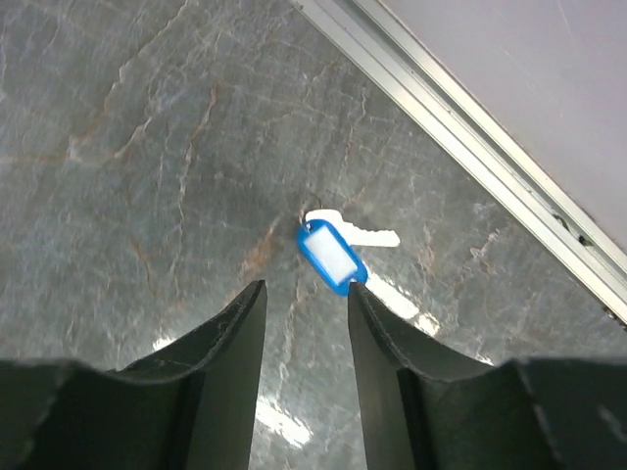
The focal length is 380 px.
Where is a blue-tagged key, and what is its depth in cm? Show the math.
Pixel: (331, 257)
Opposite edges: (315, 269), (347, 243)
Span in pixels = sqrt((347 - 315)^2 + (269 - 243)^2) = 41 px
Actual span: about 2.2 cm
Depth = focal length * actual span / span in pixels = 380 * 2.2 / 41 = 20.4 cm
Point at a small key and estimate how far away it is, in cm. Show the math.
Pixel: (358, 237)
Opposite edges: (306, 214), (397, 246)
Span in pixels = sqrt((397 - 306)^2 + (246 - 214)^2) = 96 px
Actual span: about 5.4 cm
Depth = focal length * actual span / span in pixels = 380 * 5.4 / 96 = 21.4 cm
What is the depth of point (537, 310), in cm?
23.1
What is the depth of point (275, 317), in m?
0.208
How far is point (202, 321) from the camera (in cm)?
20.3
